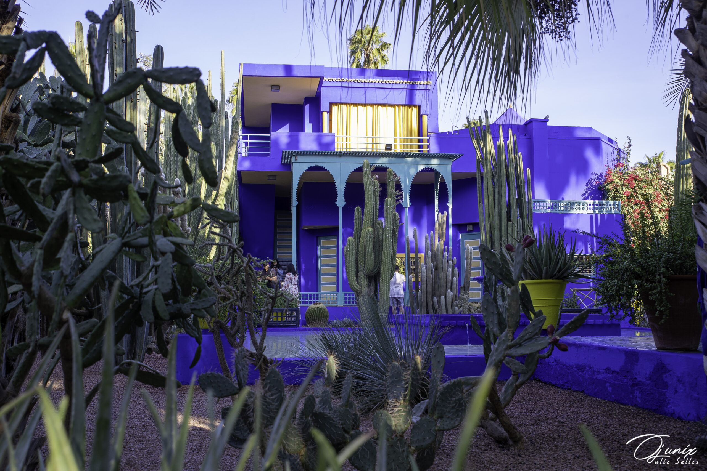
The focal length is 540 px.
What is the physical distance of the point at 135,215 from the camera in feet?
4.82

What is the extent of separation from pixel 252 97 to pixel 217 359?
1510 cm

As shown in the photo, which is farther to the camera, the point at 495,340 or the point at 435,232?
the point at 435,232

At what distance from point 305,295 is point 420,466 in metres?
14.0

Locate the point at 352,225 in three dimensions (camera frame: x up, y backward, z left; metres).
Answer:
(0.31, -17.02, 0.04)

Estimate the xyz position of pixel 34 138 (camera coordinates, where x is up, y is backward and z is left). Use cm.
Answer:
(67, -367, 218)

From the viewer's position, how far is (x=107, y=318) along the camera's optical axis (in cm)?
111

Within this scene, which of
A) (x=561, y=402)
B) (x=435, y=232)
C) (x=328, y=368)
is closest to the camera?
(x=328, y=368)

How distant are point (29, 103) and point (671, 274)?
17.7 ft

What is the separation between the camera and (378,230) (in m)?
10.7

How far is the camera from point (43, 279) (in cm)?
178

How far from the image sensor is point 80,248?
237cm

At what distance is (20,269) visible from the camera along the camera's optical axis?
132cm

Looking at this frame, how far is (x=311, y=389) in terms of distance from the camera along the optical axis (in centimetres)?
452

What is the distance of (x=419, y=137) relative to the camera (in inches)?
656

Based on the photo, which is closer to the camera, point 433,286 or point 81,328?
point 81,328

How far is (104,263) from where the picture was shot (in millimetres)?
1480

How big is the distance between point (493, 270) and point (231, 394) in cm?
144

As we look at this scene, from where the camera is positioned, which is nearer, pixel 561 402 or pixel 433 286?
pixel 561 402

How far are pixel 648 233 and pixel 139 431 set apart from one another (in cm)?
386

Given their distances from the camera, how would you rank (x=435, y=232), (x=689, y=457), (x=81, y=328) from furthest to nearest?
1. (x=435, y=232)
2. (x=689, y=457)
3. (x=81, y=328)

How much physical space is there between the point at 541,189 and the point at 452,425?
1633 cm

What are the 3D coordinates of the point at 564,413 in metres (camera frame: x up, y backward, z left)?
(-1.24, -3.74, -1.47)
